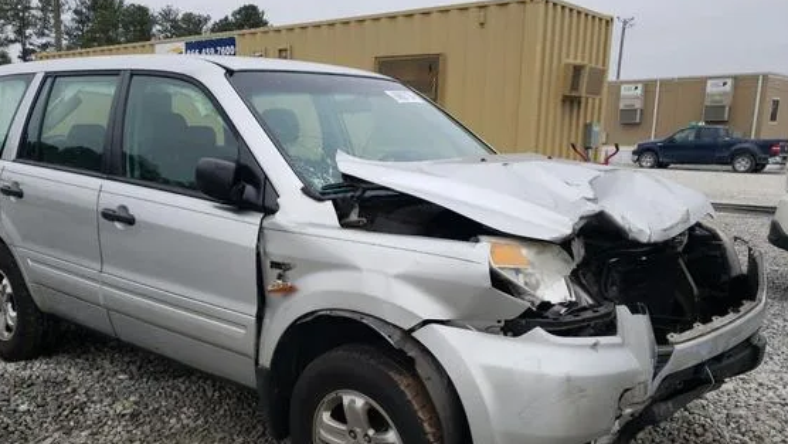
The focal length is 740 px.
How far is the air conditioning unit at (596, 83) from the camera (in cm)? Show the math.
Edge pixels: (597, 67), (593, 96)
Actual size ~ 37.2 cm
Apparent size = sqrt((597 - 593)**2 + (96 - 67)**2) = 29 px
Distance = focal length * actual size / apparent size = 740 * 37.2 / 29 = 949.2 cm
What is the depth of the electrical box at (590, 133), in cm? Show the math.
Edge pixels: (591, 121), (591, 148)
Actual size ~ 35.4 cm
Apparent size = 148 - 121 = 27 px
Distance = focal length * actual size / apparent size = 740 * 35.4 / 27 = 970.2 cm
